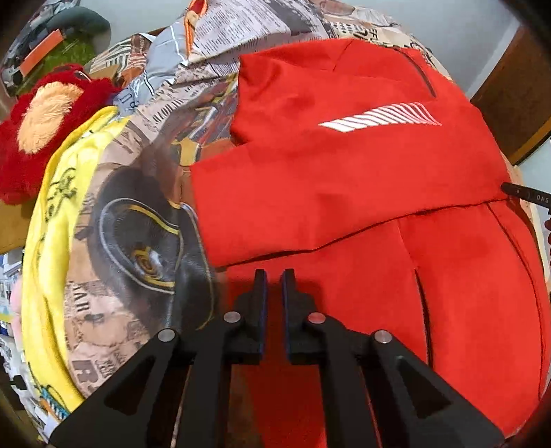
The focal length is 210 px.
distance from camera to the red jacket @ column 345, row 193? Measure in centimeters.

Approximately 14.9 cm.

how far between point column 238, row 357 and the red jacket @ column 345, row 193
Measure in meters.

That's roughly 0.126 m.

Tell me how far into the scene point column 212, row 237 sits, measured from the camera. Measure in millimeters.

Roughly 146 mm.

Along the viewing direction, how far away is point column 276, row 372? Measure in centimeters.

It's roughly 10.9 cm from the lens.

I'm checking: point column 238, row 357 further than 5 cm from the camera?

Yes.

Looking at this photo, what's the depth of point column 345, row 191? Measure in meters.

About 0.149 m.

